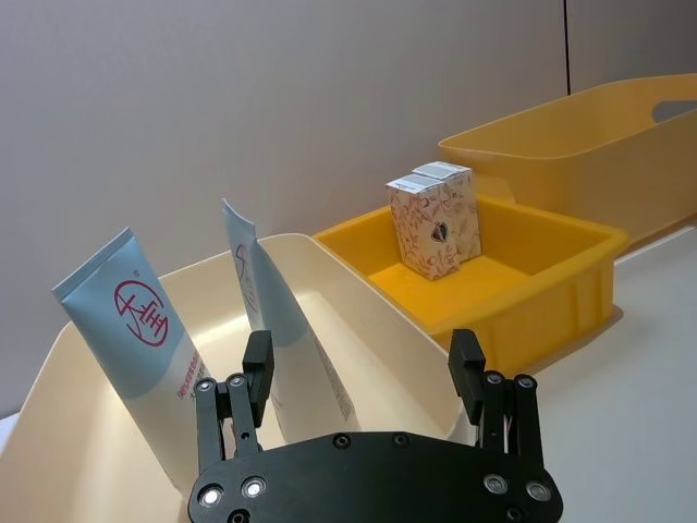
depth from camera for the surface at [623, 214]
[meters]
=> 0.383m
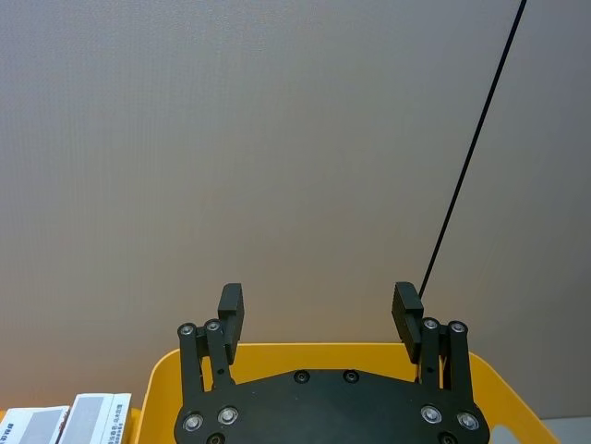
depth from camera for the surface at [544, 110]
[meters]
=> 0.271m
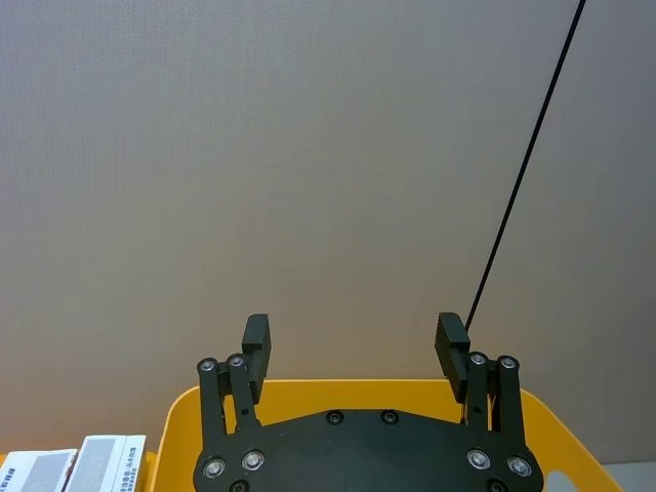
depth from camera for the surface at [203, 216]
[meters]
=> 0.246m
